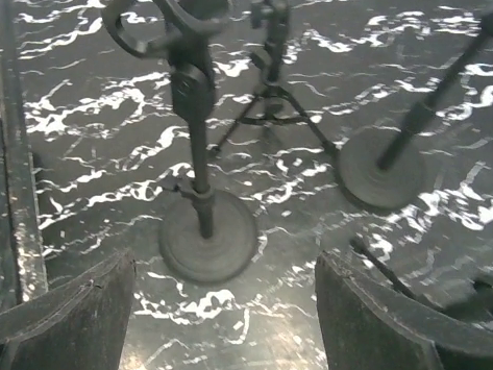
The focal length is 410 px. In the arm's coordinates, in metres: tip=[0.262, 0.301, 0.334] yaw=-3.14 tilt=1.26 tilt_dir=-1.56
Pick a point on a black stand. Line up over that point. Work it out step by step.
Black stand: at (210, 228)
Where the gripper would land: (232, 338)
Offset right in the image ≈ -0.025 m
Offset up in the image ≈ 0.111 m
Image right, in the arm's axes = (cos(yaw), sin(yaw)) = (cos(-3.14), sin(-3.14)) = (-1.000, -0.002)
Image up, in the arm's axes = (-sin(yaw), cos(yaw)) = (0.002, -1.000)
Move = offset right × image right + offset up × image up = -0.025 × (-1.000, -0.002) + 0.111 × (0.002, -1.000) = (0.025, -0.111) m
Target = tip + move = (0.262, 0.301) + (0.025, -0.111) = (0.287, 0.190) m
Length of the move = √(0.025² + (-0.111)²) = 0.114 m
Lined up to begin with (within 0.02 m)? 0.114 ≥ 0.02, so no
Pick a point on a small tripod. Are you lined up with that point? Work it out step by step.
Small tripod: at (272, 9)
Where the gripper would land: (232, 338)
Offset right in the image ≈ 0.035 m
Offset up in the image ≈ 0.245 m
Image right, in the arm's axes = (cos(yaw), sin(yaw)) = (cos(-3.14), sin(-3.14)) = (-1.000, -0.002)
Image up, in the arm's axes = (-sin(yaw), cos(yaw)) = (0.002, -1.000)
Move = offset right × image right + offset up × image up = 0.035 × (-1.000, -0.002) + 0.245 × (0.002, -1.000) = (-0.035, -0.245) m
Target = tip + move = (0.262, 0.301) + (-0.035, -0.245) = (0.227, 0.056) m
Length of the move = √((-0.035)² + (-0.245)²) = 0.247 m
Lined up (within 0.02 m)? 0.247 ≥ 0.02, so no
